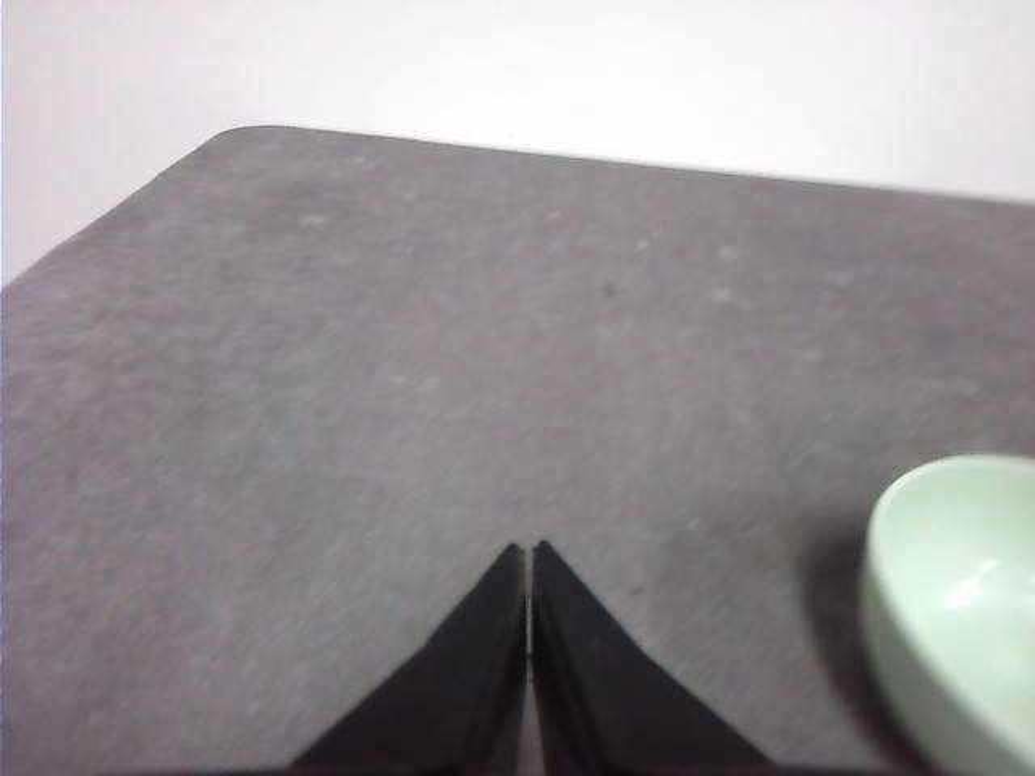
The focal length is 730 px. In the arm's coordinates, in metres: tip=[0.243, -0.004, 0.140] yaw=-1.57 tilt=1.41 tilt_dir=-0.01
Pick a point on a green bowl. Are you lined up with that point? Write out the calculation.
Green bowl: at (958, 600)
Going straight down, the gripper lands: below the picture
Gap right in the picture ≈ 0.162 m
Gap up in the picture ≈ 0.100 m
Picture right, in the arm's axes = (cos(yaw), sin(yaw)) = (cos(-1.57), sin(-1.57)) = (0.001, -1.000)
Picture up, in the arm's axes = (-sin(yaw), cos(yaw)) = (1.000, 0.001)
Move = gap right × picture right + gap up × picture up = 0.162 × (0.001, -1.000) + 0.100 × (1.000, 0.001) = (0.100, -0.162) m
New position = tip + move = (0.243, -0.004) + (0.100, -0.162) = (0.343, -0.166) m
Distance to move = √(0.100² + (-0.162)²) = 0.190 m
Lined up (within 0.02 m)? 0.190 ≥ 0.02, so no
